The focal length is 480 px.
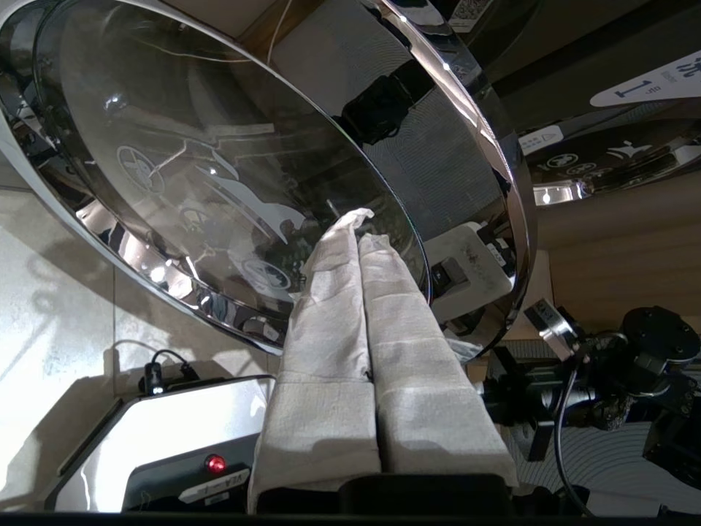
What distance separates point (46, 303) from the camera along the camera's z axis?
844mm

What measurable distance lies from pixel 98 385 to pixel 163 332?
0.160 meters

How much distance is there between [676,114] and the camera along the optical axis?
0.714 m

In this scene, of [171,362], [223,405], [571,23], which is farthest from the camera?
[171,362]

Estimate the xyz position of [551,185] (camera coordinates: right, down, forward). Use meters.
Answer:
(0.420, -0.161, 1.033)

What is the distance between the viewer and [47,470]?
2.593ft

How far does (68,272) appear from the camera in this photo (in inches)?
34.56

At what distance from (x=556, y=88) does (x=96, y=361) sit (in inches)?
35.35

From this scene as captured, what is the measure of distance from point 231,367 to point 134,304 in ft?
0.827

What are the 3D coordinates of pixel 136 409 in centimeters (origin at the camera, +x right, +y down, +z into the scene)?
(-31.9, 21.8, 67.8)

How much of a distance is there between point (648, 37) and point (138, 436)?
82.0 centimetres

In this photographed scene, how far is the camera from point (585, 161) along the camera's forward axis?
90.1cm

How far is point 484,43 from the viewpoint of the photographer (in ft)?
1.930

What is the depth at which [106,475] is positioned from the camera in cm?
64.0

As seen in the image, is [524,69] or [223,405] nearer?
[524,69]

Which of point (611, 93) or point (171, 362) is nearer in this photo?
point (611, 93)

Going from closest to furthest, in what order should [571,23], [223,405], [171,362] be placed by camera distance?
[571,23] → [223,405] → [171,362]

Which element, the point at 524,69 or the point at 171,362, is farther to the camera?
the point at 171,362

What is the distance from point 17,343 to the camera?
2.629 ft

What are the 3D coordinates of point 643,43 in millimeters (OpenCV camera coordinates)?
(320, -241, 547)

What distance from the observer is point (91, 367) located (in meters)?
0.869

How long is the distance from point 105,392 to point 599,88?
94.9cm

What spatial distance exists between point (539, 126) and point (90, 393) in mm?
901
